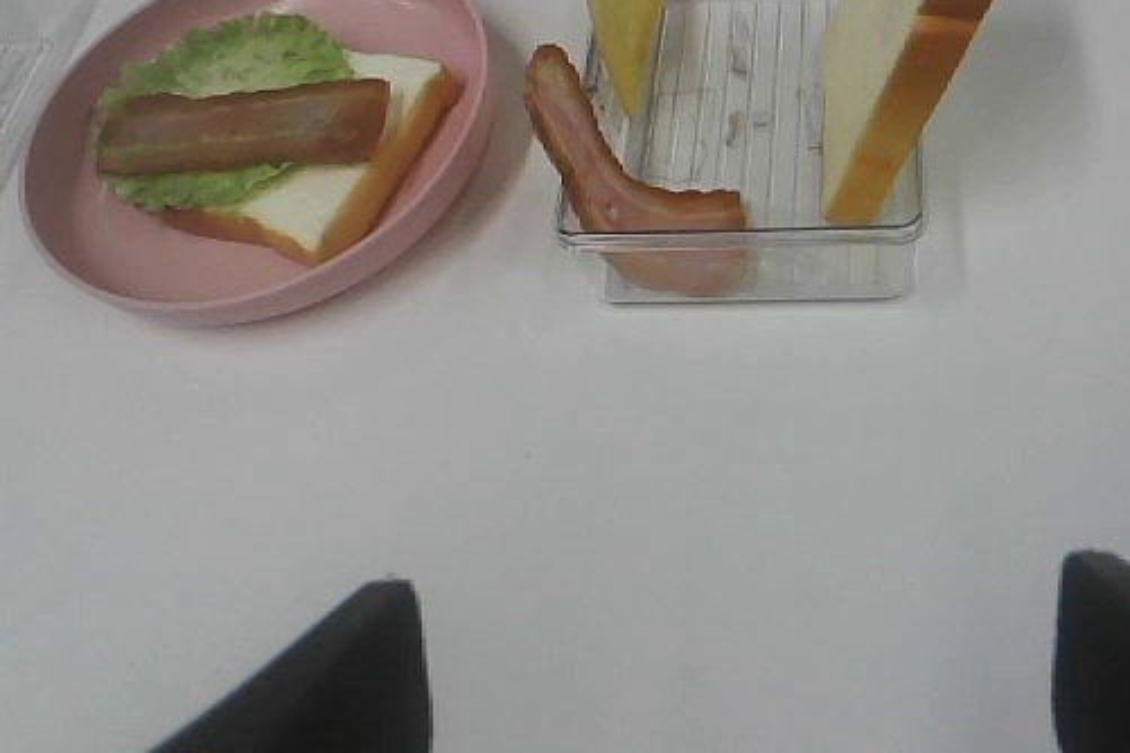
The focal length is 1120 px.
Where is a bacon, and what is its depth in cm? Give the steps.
Pixel: (332, 120)
Edge pixels: (100, 136), (384, 119)
Size in the image = sqrt((384 - 100)^2 + (136 - 119)^2) = 285 px
Physical size ≈ 12.7 cm
Distance = focal length * physical size / size in the image = 1120 * 12.7 / 285 = 49.9 cm
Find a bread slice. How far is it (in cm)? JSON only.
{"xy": [910, 10], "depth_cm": 37.0}
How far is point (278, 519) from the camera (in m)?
0.410
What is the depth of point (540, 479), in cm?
40.5
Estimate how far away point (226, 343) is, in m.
0.455
